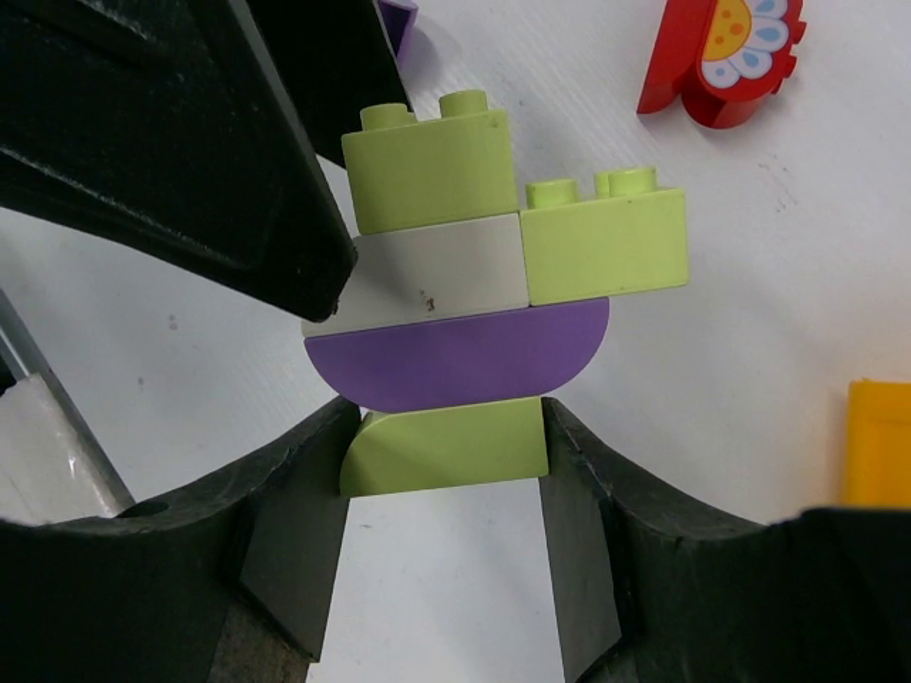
Q: Looking at the yellow-green brick located at column 434, row 171, how wide is it?
A: roughly 1.9 centimeters
Q: How far is the yellow-green brick located at column 434, row 171 to the purple lego located at column 510, row 355?
A: roughly 3.9 centimeters
Q: Roughly how long would you say the purple lego located at column 510, row 355 is?
A: roughly 5.7 centimeters
Q: how big is the yellow-green brick located at column 434, row 171 lengthwise
A: roughly 3.1 centimeters
